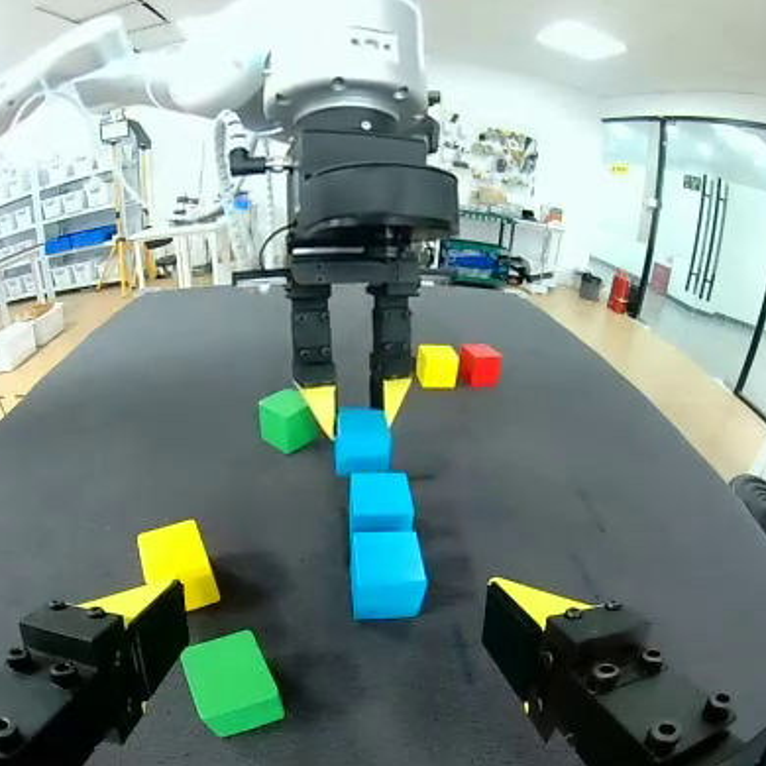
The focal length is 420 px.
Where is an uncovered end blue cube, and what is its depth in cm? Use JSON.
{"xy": [387, 570], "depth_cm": 16.8}
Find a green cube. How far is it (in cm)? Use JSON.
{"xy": [230, 680], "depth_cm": 12.3}
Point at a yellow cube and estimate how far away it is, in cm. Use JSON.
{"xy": [173, 556], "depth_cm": 16.5}
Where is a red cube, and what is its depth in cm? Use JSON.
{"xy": [480, 360], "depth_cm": 36.0}
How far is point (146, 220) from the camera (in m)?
3.546
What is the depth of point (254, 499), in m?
0.242
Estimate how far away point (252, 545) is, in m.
0.214
